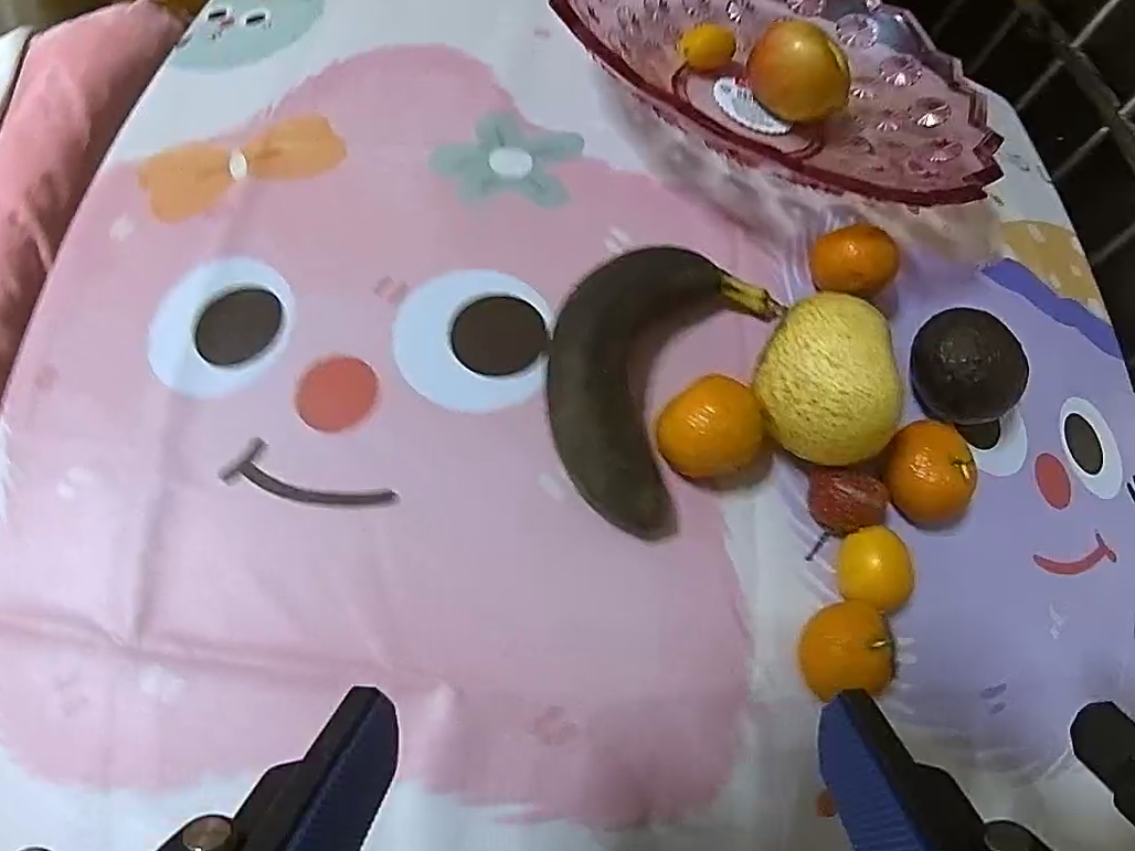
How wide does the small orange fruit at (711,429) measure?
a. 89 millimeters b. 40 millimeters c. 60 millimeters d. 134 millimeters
b. 40 millimeters
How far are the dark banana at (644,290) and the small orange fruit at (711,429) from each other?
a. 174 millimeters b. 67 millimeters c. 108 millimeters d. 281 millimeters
b. 67 millimeters
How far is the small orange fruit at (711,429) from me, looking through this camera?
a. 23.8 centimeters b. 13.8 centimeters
a. 23.8 centimeters
